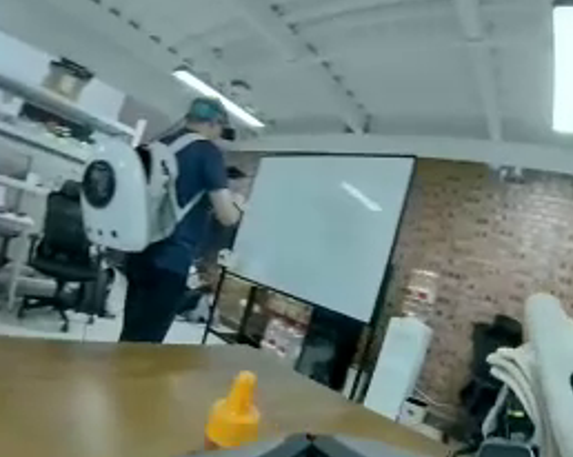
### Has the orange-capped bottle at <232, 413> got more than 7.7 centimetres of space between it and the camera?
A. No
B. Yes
B. Yes

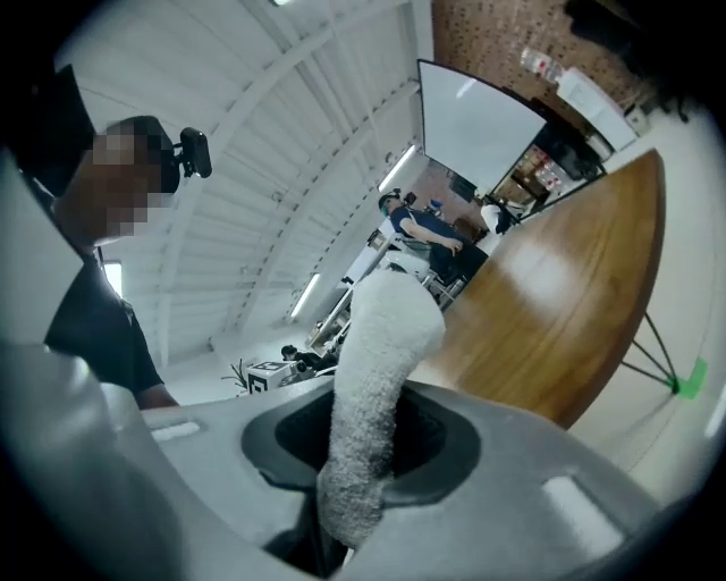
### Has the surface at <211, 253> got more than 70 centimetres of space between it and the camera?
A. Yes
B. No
A. Yes

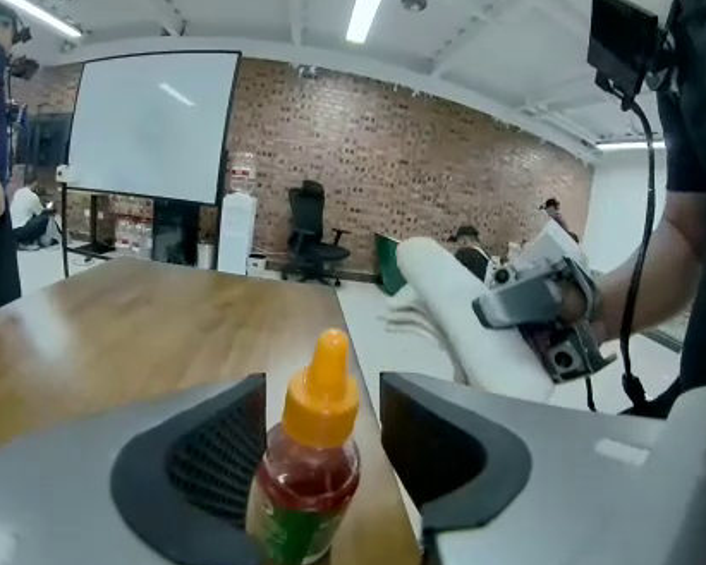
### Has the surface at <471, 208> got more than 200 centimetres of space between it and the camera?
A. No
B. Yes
B. Yes

